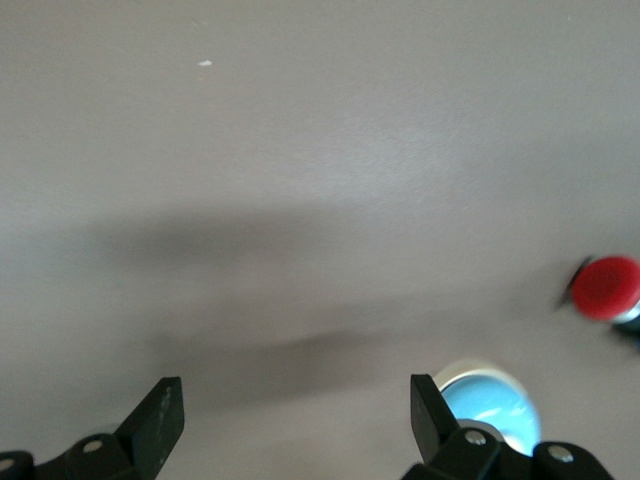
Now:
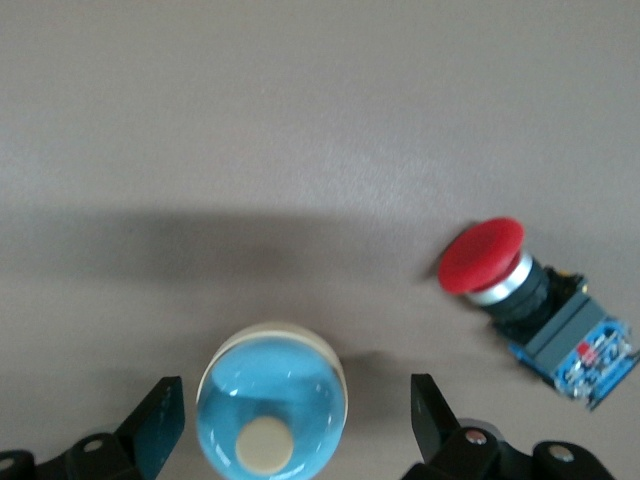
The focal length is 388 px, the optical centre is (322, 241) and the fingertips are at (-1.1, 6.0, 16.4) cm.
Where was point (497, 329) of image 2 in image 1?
[621, 331]
